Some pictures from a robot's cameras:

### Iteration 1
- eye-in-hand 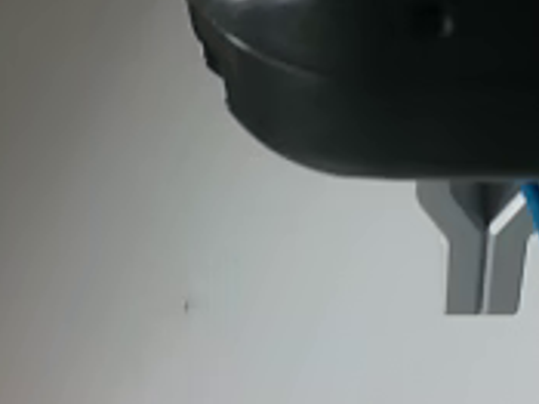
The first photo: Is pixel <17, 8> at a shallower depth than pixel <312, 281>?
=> No

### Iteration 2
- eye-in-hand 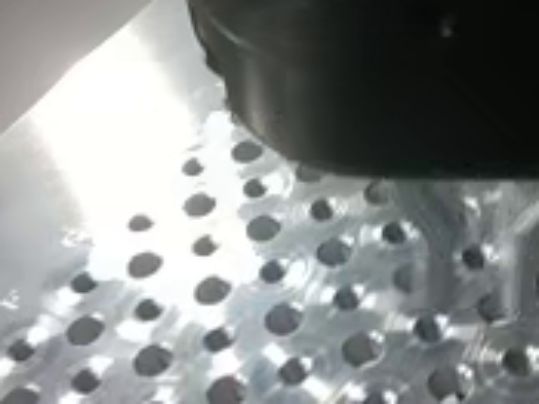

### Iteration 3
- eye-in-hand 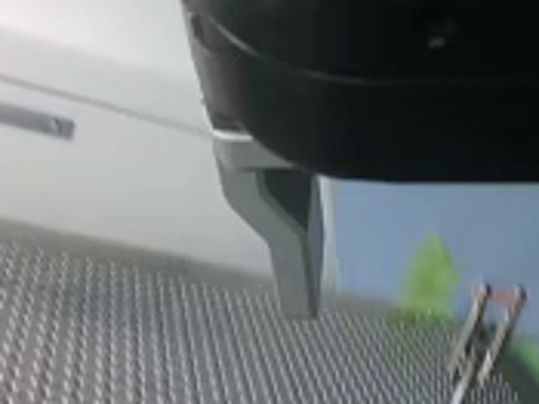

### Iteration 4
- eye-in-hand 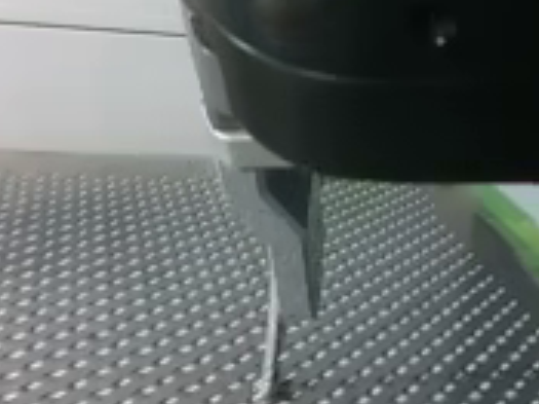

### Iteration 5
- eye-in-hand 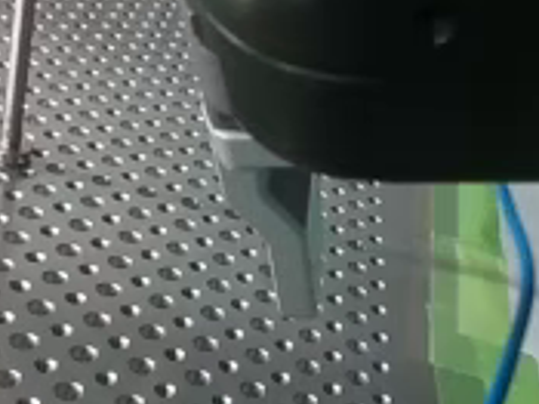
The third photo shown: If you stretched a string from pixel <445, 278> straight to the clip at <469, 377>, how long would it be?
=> About 0.47 m apart.
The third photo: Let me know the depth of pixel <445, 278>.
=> 1.01 m.
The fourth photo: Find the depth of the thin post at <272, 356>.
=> The camera is 0.45 m from the thin post at <272, 356>.
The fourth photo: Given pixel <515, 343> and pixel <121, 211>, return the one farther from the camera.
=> It's pixel <121, 211>.
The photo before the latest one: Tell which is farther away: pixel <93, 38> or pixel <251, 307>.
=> Pixel <93, 38>.
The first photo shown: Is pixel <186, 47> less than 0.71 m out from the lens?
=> No
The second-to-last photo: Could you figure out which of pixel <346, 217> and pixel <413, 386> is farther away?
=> The more distant is pixel <346, 217>.
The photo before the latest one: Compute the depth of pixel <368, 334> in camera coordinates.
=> About 0.52 m.
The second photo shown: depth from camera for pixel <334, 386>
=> I'd estimate 0.18 m.
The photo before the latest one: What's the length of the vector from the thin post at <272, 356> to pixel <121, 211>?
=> Estimated: 0.26 m.
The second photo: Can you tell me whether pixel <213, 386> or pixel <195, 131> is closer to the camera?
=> Looks like pixel <213, 386>.
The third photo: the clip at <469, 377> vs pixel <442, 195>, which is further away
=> Pixel <442, 195> is further away.
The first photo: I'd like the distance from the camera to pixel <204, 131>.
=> Roughly 1.54 m.
